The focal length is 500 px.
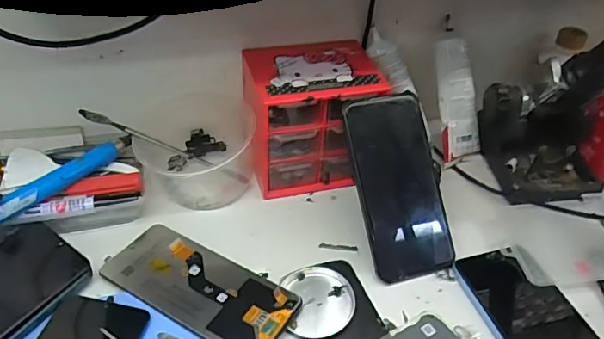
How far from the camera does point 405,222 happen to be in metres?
0.443

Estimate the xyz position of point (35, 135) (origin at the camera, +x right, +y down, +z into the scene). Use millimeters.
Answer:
(-270, -34, 503)

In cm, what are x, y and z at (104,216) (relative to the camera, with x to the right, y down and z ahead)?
(-18.2, 4.3, 45.6)

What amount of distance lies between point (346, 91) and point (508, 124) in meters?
0.198

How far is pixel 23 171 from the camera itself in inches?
19.23

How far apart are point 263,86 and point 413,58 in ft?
0.649

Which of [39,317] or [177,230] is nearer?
[39,317]

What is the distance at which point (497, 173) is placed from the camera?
55.8 centimetres

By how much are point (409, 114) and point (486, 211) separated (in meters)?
0.134

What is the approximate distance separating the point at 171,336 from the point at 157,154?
0.217m

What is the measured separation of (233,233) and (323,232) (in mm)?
87

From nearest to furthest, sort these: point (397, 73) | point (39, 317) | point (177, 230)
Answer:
point (39, 317) < point (177, 230) < point (397, 73)

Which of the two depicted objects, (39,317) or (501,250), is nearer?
(39,317)

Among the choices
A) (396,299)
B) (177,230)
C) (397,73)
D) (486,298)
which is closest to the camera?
(396,299)

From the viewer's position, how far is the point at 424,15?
1.788 ft

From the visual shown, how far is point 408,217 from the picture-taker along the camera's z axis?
44.5 centimetres

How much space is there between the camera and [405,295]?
431 millimetres

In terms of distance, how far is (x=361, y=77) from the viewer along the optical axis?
1.561 ft

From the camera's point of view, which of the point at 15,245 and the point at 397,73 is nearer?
the point at 15,245

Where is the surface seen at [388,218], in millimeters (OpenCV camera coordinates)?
(77, 43, 440)

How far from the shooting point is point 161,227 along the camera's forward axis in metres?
0.473

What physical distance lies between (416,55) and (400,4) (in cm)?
5.8

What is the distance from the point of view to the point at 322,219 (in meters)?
0.498
